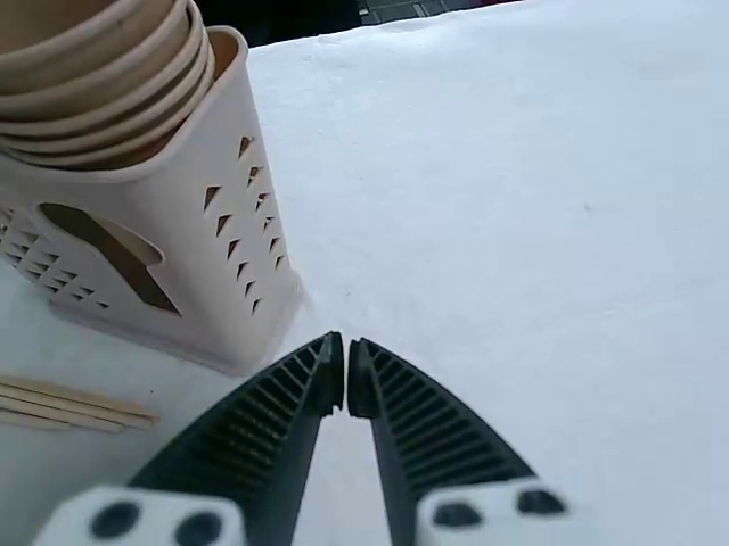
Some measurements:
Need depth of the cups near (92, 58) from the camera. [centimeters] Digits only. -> 12.7
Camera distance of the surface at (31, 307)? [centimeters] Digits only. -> 29.9
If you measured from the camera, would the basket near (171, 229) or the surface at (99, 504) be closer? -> surface at (99, 504)
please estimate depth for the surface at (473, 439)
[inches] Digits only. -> 3.8
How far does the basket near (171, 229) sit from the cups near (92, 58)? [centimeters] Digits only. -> 5.6
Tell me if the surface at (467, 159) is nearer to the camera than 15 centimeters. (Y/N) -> N.
